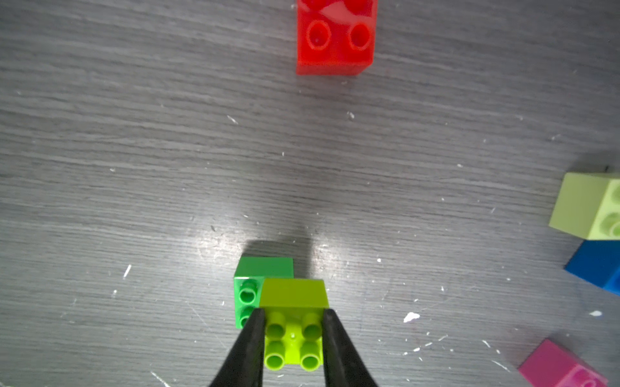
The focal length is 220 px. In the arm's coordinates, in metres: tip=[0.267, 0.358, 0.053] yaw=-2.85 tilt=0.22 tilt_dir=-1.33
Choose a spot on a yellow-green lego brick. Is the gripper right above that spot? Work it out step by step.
Yellow-green lego brick: at (294, 294)
Going straight down, the gripper lands at: (301, 319)
Gap right in the picture ≈ -0.003 m
Gap up in the picture ≈ 0.007 m
Picture right, in the arm's axes = (cos(yaw), sin(yaw)) = (cos(-2.85), sin(-2.85)) = (-0.958, -0.287)
Picture up, in the arm's axes = (-sin(yaw), cos(yaw)) = (0.287, -0.958)
Move = gap right · picture right + gap up · picture up = -0.003 · (-0.958, -0.287) + 0.007 · (0.287, -0.958) = (0.005, -0.006) m
Target = tip + move = (0.267, 0.358) + (0.005, -0.006) = (0.272, 0.352) m
Length of the move = √(0.005² + (-0.006)²) = 0.008 m
Lined up (within 0.02 m)? 0.008 < 0.02, so yes
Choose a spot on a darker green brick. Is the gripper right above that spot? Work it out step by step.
Darker green brick: at (261, 268)
Going straight down, the gripper lands at: (301, 319)
Gap right in the picture ≈ -0.021 m
Gap up in the picture ≈ 0.006 m
Picture right, in the arm's axes = (cos(yaw), sin(yaw)) = (cos(-2.85), sin(-2.85)) = (-0.958, -0.287)
Picture up, in the arm's axes = (-sin(yaw), cos(yaw)) = (0.287, -0.958)
Move = gap right · picture right + gap up · picture up = -0.021 · (-0.958, -0.287) + 0.006 · (0.287, -0.958) = (0.022, 0.000) m
Target = tip + move = (0.267, 0.358) + (0.022, 0.000) = (0.289, 0.358) m
Length of the move = √(0.022² + 0.000²) = 0.022 m
Lined up (within 0.02 m)? 0.022 ≥ 0.02, so no
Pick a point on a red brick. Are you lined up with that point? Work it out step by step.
Red brick: at (335, 39)
Going straight down, the gripper lands at: (301, 319)
Gap right in the picture ≈ 0.014 m
Gap up in the picture ≈ 0.109 m
Picture right, in the arm's axes = (cos(yaw), sin(yaw)) = (cos(-2.85), sin(-2.85)) = (-0.958, -0.287)
Picture up, in the arm's axes = (-sin(yaw), cos(yaw)) = (0.287, -0.958)
Move = gap right · picture right + gap up · picture up = 0.014 · (-0.958, -0.287) + 0.109 · (0.287, -0.958) = (0.018, -0.108) m
Target = tip + move = (0.267, 0.358) + (0.018, -0.108) = (0.285, 0.250) m
Length of the move = √(0.018² + (-0.108)²) = 0.109 m
Lined up (within 0.02 m)? 0.109 ≥ 0.02, so no
